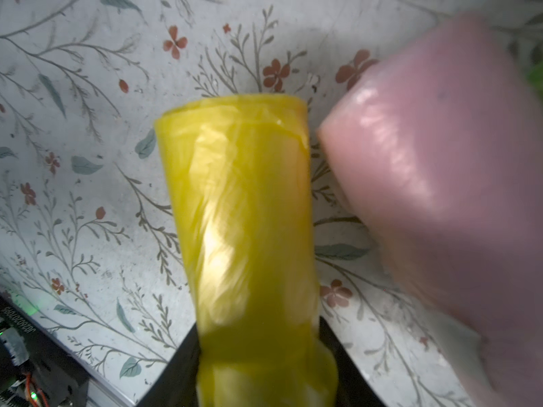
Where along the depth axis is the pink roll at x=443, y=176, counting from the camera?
around 0.06 meters
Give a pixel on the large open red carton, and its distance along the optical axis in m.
I can't see the large open red carton here.
